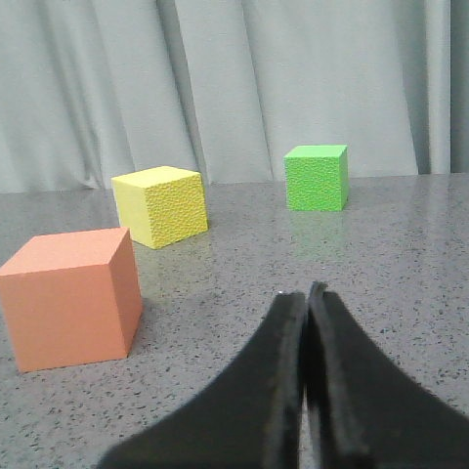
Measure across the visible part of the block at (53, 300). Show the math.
Real span ~ 8.1 cm
Endpoints: (2, 308), (139, 288)
Apparent span = sqrt((139 - 2)**2 + (308 - 288)**2) = 138 px
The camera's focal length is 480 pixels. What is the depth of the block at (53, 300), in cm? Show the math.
Depth = focal length * real span / apparent span = 480 * 8.1 / 138 = 28.2 cm
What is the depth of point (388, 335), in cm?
29.1
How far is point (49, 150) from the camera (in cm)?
65.3
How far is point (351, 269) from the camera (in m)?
0.382
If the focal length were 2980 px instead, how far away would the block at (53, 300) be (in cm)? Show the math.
Depth = focal length * real span / apparent span = 2980 * 8.1 / 138 = 174.9 cm
